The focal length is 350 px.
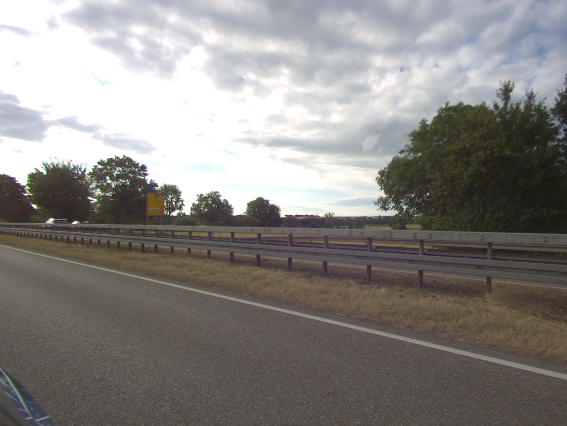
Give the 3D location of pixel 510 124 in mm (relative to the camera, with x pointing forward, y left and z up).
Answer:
(17263, -11327, 4261)

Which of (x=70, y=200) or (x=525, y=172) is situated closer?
(x=525, y=172)

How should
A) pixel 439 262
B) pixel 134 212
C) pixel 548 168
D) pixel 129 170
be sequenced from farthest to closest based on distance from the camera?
pixel 129 170 → pixel 134 212 → pixel 548 168 → pixel 439 262

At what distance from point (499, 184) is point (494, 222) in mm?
1976

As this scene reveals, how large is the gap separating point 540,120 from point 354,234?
1244 centimetres

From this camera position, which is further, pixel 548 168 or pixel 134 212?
pixel 134 212

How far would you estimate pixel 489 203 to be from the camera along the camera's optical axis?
56.9ft

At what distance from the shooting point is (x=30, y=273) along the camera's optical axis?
388 inches

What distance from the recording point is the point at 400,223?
90.6 feet

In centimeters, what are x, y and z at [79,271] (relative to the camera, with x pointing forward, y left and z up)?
(1021, 578, -161)

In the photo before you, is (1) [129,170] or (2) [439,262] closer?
(2) [439,262]

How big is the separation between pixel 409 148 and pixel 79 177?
58.0 meters

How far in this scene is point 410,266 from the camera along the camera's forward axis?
744 cm

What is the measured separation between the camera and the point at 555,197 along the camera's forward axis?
15.8 meters

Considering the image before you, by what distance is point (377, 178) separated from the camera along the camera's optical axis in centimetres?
2813

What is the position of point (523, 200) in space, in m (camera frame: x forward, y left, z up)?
(16.77, -11.64, 0.57)

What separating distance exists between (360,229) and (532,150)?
48.2 feet

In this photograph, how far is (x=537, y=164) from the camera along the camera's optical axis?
14917 millimetres

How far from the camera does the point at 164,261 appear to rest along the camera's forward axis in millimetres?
11473

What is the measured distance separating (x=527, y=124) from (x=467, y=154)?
2833mm

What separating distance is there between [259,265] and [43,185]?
203ft

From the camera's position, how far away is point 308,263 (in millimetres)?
11423

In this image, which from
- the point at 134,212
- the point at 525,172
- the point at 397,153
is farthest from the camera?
the point at 134,212
